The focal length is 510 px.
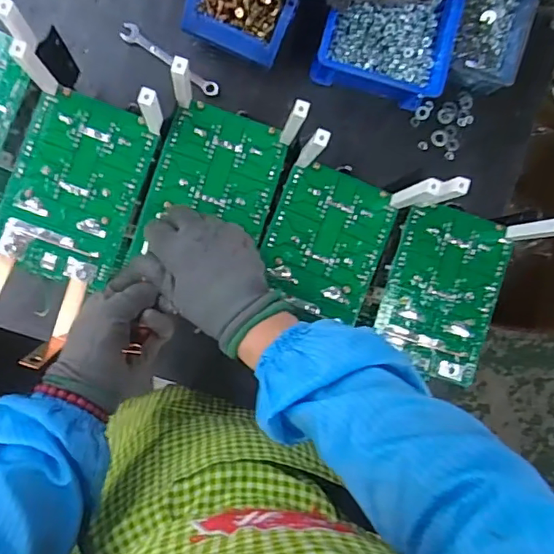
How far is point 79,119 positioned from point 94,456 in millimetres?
296

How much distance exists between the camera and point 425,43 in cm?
61.2

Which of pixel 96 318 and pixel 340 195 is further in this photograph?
pixel 340 195

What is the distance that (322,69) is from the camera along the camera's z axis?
1.998 feet

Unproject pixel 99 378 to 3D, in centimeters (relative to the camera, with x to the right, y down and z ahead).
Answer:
(-14.8, 8.5, 42.2)

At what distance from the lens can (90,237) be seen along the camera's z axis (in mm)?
468

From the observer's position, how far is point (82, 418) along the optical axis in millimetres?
405

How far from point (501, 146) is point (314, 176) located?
0.297m

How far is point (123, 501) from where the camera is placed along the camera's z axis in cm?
45.3

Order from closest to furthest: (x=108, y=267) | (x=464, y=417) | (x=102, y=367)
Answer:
(x=464, y=417), (x=102, y=367), (x=108, y=267)

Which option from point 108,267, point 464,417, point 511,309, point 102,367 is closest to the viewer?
point 464,417

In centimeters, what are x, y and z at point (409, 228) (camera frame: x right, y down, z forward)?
(12.9, -4.8, 51.1)

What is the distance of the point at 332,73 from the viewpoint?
1.999ft

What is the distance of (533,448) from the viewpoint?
4.728ft

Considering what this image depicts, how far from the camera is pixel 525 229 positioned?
49.2 centimetres

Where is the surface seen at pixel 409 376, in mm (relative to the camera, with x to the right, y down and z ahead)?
(101, 76, 398)

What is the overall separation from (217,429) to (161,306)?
14.2 centimetres

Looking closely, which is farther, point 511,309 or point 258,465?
point 511,309

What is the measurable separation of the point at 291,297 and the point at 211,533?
23.6 cm

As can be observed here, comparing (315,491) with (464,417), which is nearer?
(464,417)

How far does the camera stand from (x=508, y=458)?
0.284m

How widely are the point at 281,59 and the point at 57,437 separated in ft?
1.591

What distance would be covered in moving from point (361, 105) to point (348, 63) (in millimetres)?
60
